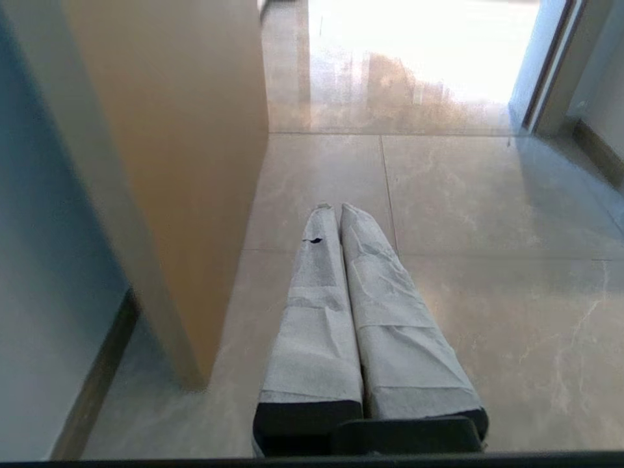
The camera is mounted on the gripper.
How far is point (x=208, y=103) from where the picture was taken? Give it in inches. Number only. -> 30.7
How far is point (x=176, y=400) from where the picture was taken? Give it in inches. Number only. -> 31.2
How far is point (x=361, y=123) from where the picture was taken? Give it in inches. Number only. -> 62.9
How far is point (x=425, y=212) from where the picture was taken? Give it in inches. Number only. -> 47.4
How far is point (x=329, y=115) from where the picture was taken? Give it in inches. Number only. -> 65.2
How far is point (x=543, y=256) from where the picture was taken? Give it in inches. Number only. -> 42.2
